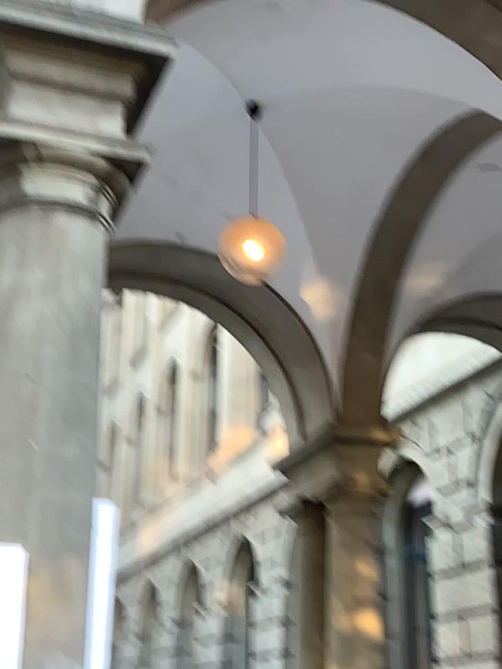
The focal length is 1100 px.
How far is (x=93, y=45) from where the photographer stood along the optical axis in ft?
11.4

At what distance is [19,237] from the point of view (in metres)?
3.34

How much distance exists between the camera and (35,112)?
340 centimetres

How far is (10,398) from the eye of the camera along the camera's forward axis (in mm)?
3258

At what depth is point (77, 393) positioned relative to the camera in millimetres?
3230

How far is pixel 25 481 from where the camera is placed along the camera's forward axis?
3.18 metres
